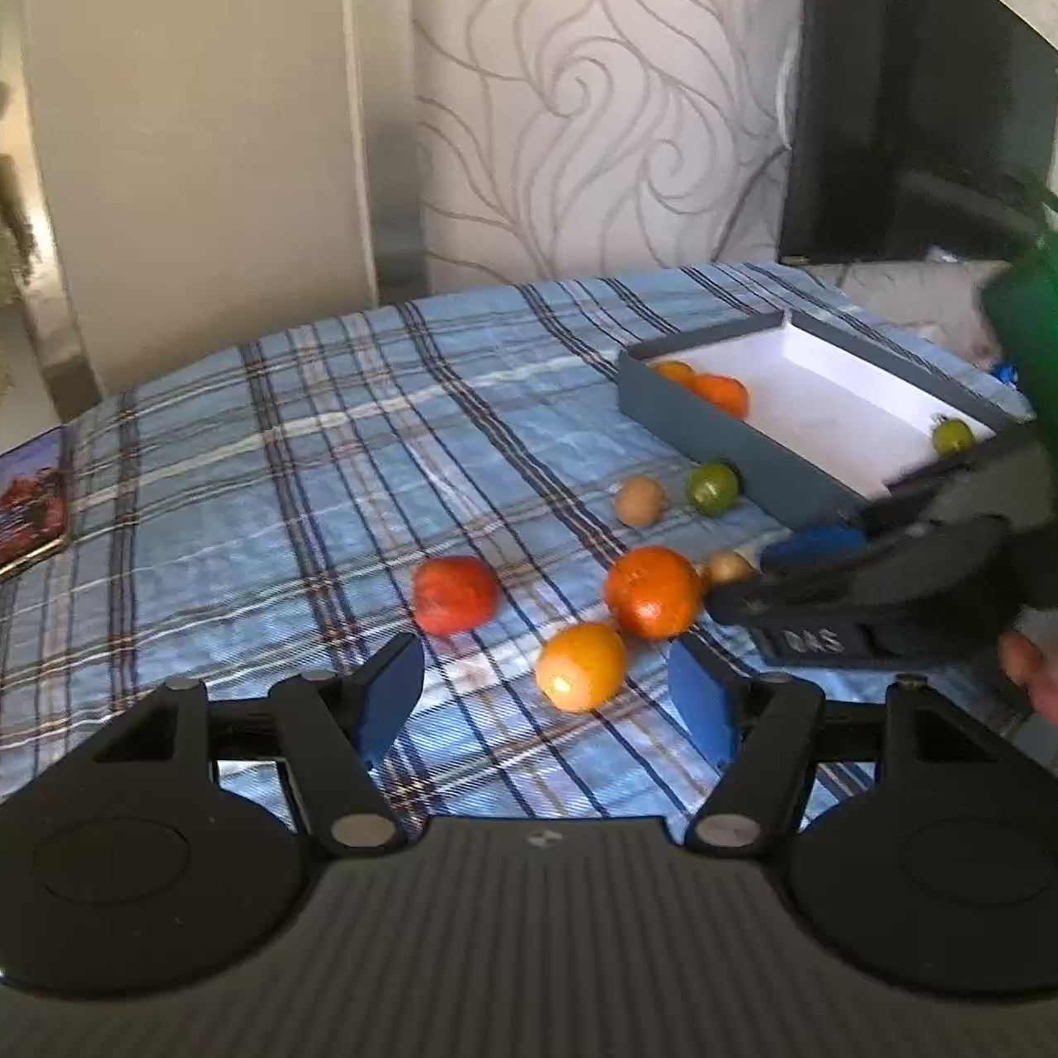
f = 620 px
Question: The red fruit at x=455, y=590 — how wide is it in reality, in inches?
Answer: ~1.3 inches

Question: What depth would a depth sensor at the camera report for the red fruit at x=455, y=590, in inches?
Answer: ~9.3 inches

Question: Looking at this photo, what's the depth of the phone, in inches?
Answer: ~11.5 inches

